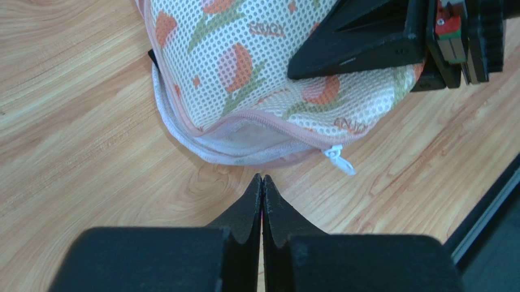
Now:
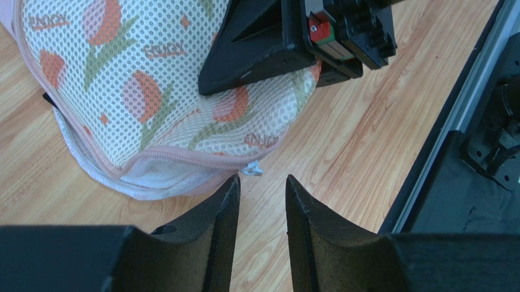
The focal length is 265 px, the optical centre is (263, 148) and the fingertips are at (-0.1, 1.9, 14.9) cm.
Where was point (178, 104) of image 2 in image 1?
[265, 82]
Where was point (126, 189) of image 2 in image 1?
[198, 150]
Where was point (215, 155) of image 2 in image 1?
[305, 130]
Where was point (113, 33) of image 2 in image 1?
[227, 5]
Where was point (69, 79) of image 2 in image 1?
[176, 40]
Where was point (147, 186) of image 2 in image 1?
[220, 151]
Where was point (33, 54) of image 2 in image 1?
[152, 14]
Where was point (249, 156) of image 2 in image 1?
[335, 139]
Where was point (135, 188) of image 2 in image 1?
[207, 151]
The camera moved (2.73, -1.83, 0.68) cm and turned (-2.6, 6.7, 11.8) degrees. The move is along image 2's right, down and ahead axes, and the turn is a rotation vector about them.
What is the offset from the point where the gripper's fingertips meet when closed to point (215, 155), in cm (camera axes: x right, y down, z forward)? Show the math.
In image 1: (305, 130)
Lens distortion: small
With the camera's turn undone = (305, 130) rotated by (2.6, -6.7, -11.8) degrees = (268, 113)
Parallax in x = 268 - 215 = 53 px
Pixels from centre = 268 - 263 = 5 px
Depth = (focal length · move right - pixels from centre · move ahead) / parallax = (265 · 2.73 - 5 · 0.68) / 53 = (723.45 - 3.4) / 53 = 720.05 / 53 = 13.6 cm
Right of the camera = (x - centre x) · depth / focal length = (215 - 263) · 13.6 / 265 = -2.5 cm
Down from the camera = (y - centre y) · depth / focal length = (155 - 148) · 13.6 / 265 = 0.4 cm
Offset = (right, down, depth) - fingertips = (-2.5, 0.4, 13.6) - (-0.1, 1.9, 14.9) = (-2.4, -1.5, -1.3) cm
Between the fingers? no
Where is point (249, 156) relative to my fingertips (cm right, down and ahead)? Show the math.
In image 1: (335, 139)
Lens distortion: small
With the camera's turn undone = (335, 139) rotated by (2.6, -6.7, -11.8) degrees = (299, 116)
Parallax in x = 299 - 249 = 50 px
Pixels from centre = 299 - 263 = 36 px
Depth = (focal length · move right - pixels from centre · move ahead) / parallax = (265 · 2.73 - 36 · 0.68) / 50 = (723.45 - 24.48) / 50 = 698.97 / 50 = 14.0 cm
Right of the camera = (x - centre x) · depth / focal length = (249 - 263) · 14.0 / 265 = -0.7 cm
Down from the camera = (y - centre y) · depth / focal length = (156 - 148) · 14.0 / 265 = 0.4 cm
Offset = (right, down, depth) - fingertips = (-0.7, 0.4, 14.0) - (-0.1, 1.9, 14.9) = (-0.6, -1.5, -0.9) cm
Between the fingers? maybe
